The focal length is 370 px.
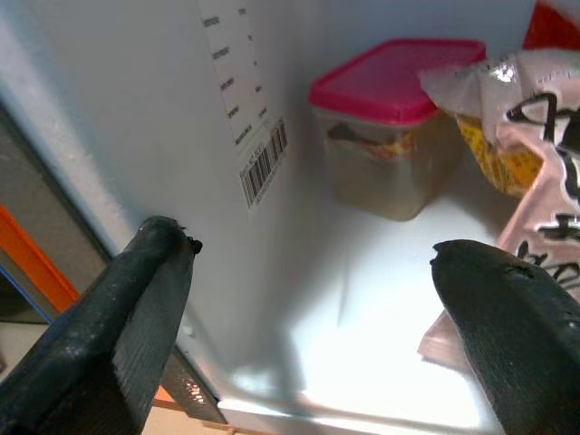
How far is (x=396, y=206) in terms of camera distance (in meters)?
0.221

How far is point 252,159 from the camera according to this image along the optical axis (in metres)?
0.181

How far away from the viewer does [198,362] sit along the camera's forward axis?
142mm

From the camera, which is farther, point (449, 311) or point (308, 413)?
point (308, 413)

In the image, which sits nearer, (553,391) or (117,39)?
(553,391)

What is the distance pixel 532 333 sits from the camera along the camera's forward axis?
6.4 centimetres

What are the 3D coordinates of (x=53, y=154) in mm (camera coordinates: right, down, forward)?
(-55, -14, 84)

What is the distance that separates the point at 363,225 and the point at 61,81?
17.9 centimetres

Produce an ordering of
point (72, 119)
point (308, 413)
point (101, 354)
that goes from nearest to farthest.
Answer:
point (101, 354) < point (72, 119) < point (308, 413)

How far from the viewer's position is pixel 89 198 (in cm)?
9.1

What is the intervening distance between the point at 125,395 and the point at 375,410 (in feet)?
0.342

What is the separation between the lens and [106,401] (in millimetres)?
59

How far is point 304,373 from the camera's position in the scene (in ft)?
0.508

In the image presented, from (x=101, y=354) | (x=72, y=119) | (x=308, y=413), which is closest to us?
(x=101, y=354)

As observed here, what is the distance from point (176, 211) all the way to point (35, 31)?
5.6cm

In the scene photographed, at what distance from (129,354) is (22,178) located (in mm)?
54

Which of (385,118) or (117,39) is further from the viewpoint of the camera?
(385,118)

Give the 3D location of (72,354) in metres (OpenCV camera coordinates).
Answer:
(-0.033, 0.021, 0.055)

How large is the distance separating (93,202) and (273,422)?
0.116m

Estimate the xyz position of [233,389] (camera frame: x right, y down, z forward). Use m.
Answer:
(-0.024, 0.075, 0.156)

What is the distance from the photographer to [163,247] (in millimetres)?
81

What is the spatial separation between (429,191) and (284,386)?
0.475 ft

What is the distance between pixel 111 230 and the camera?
96 millimetres
